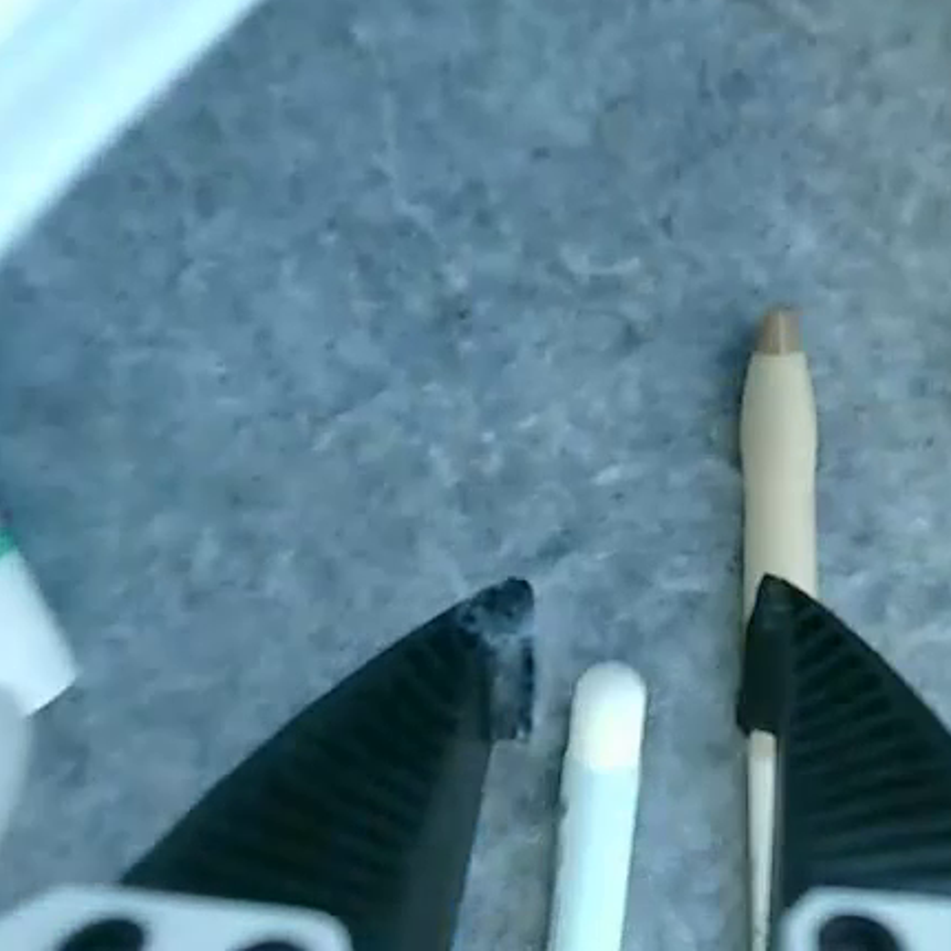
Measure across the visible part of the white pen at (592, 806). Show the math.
Actual span: about 1.2 cm
Edge pixels: (561, 804), (636, 810)
Span in pixels = sqrt((636 - 561)^2 + (810 - 804)^2) = 75 px
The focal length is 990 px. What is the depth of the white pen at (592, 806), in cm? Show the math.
Distance from the camera = focal length * actual span / span in pixels = 990 * 1.2 / 75 = 15.8 cm
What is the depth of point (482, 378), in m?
0.151
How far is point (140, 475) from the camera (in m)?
0.153
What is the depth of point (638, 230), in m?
0.146
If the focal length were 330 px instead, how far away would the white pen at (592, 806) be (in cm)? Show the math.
Distance from the camera = focal length * actual span / span in pixels = 330 * 1.2 / 75 = 5.3 cm
